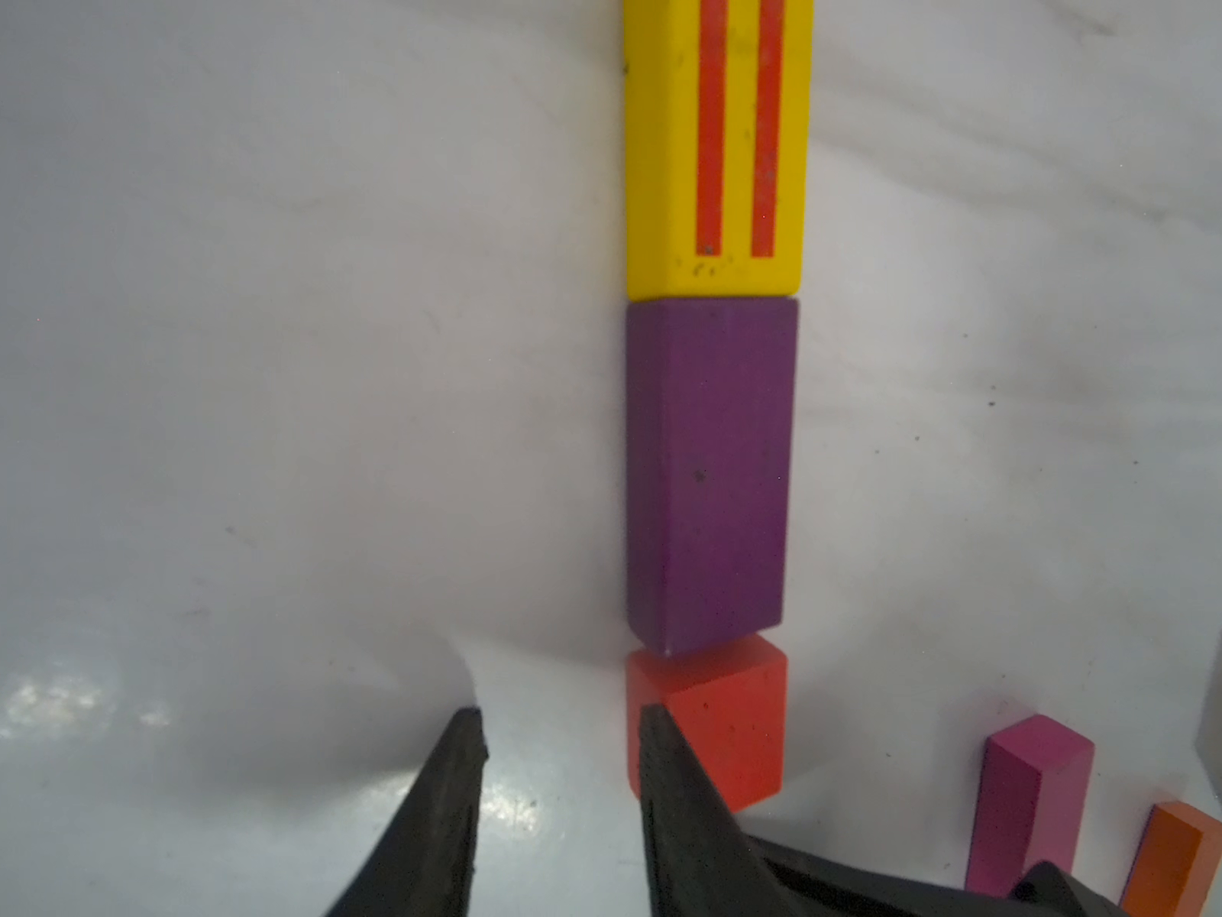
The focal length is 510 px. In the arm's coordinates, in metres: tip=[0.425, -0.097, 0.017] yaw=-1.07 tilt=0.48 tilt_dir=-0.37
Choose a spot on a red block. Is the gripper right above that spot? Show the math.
Red block: at (719, 689)
Where the gripper would land: (549, 712)
Error right in the picture ≈ 0.027 m
Error up in the picture ≈ 0.008 m
Picture right, in the arm's axes = (cos(yaw), sin(yaw)) = (cos(-1.07), sin(-1.07)) = (0.480, -0.877)
Picture up, in the arm's axes = (-sin(yaw), cos(yaw)) = (0.877, 0.480)
Move = error right · picture right + error up · picture up = 0.027 · (0.480, -0.877) + 0.008 · (0.877, 0.480) = (0.020, -0.020) m
Target = tip + move = (0.425, -0.097) + (0.020, -0.020) = (0.445, -0.117) m
Distance to move = √(0.020² + (-0.020)²) = 0.028 m
Lined up (within 0.02 m)? 0.028 ≥ 0.02, so no
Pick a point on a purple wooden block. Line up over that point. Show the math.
Purple wooden block: at (709, 351)
Where the gripper would land: (549, 712)
Error right in the picture ≈ 0.022 m
Error up in the picture ≈ 0.065 m
Picture right, in the arm's axes = (cos(yaw), sin(yaw)) = (cos(-1.07), sin(-1.07)) = (0.480, -0.877)
Picture up, in the arm's axes = (-sin(yaw), cos(yaw)) = (0.877, 0.480)
Move = error right · picture right + error up · picture up = 0.022 · (0.480, -0.877) + 0.065 · (0.877, 0.480) = (0.068, 0.012) m
Target = tip + move = (0.425, -0.097) + (0.068, 0.012) = (0.493, -0.085) m
Distance to move = √(0.068² + 0.012²) = 0.069 m
Already lined up (within 0.02 m)? 0.069 ≥ 0.02, so no
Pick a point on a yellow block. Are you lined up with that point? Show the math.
Yellow block: at (719, 59)
Where the gripper would land: (549, 712)
Error right in the picture ≈ 0.021 m
Error up in the picture ≈ 0.106 m
Picture right, in the arm's axes = (cos(yaw), sin(yaw)) = (cos(-1.07), sin(-1.07)) = (0.480, -0.877)
Picture up, in the arm's axes = (-sin(yaw), cos(yaw)) = (0.877, 0.480)
Move = error right · picture right + error up · picture up = 0.021 · (0.480, -0.877) + 0.106 · (0.877, 0.480) = (0.103, 0.032) m
Target = tip + move = (0.425, -0.097) + (0.103, 0.032) = (0.528, -0.065) m
Distance to move = √(0.103² + 0.032²) = 0.108 m
Lined up (within 0.02 m)? 0.108 ≥ 0.02, so no
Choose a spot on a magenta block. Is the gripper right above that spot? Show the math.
Magenta block: at (1039, 756)
Where the gripper would land: (549, 712)
Error right in the picture ≈ 0.154 m
Error up in the picture ≈ -0.048 m
Picture right, in the arm's axes = (cos(yaw), sin(yaw)) = (cos(-1.07), sin(-1.07)) = (0.480, -0.877)
Picture up, in the arm's axes = (-sin(yaw), cos(yaw)) = (0.877, 0.480)
Move = error right · picture right + error up · picture up = 0.154 · (0.480, -0.877) + (-0.048) · (0.877, 0.480) = (0.032, -0.158) m
Target = tip + move = (0.425, -0.097) + (0.032, -0.158) = (0.457, -0.255) m
Distance to move = √(0.032² + (-0.158)²) = 0.161 m
Lined up (within 0.02 m)? 0.161 ≥ 0.02, so no
